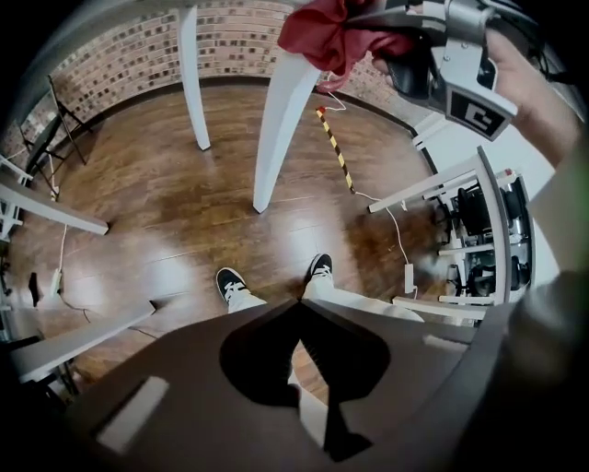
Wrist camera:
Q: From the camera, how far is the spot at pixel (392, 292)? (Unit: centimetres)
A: 86.4 cm
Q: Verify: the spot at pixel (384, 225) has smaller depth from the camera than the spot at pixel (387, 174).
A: yes
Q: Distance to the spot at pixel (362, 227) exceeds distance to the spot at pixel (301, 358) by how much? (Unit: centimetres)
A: 28.9 cm
